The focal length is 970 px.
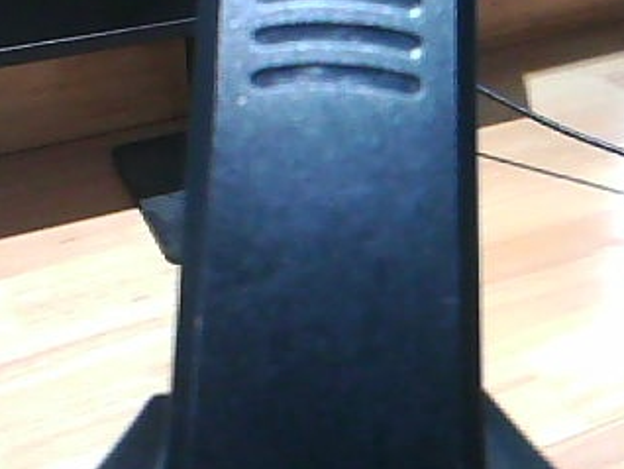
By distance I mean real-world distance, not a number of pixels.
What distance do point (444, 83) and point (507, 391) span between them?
1.614ft

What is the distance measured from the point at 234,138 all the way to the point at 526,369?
515 mm

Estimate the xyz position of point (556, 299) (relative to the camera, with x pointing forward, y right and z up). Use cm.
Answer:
(64.5, 16.3, -4.3)

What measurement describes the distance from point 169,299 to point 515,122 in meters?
0.37

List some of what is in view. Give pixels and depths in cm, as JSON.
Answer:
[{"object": "black stapler", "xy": [332, 275], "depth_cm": 9.7}]

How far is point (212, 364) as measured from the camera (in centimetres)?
9.3

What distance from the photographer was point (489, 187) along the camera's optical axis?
2.502 feet

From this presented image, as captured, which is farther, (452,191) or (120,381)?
(120,381)

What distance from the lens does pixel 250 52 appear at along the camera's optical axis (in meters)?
0.11

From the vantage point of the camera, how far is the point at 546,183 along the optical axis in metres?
0.77

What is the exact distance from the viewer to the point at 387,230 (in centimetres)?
9.9

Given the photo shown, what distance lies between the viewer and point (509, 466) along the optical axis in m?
0.09

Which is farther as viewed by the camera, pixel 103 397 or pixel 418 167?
pixel 103 397

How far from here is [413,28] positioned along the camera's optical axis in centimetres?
10.9

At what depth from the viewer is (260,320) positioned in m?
0.10

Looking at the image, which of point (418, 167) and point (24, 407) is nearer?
point (418, 167)

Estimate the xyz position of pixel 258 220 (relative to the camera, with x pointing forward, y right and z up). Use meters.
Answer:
(0.099, -0.005, 0.001)
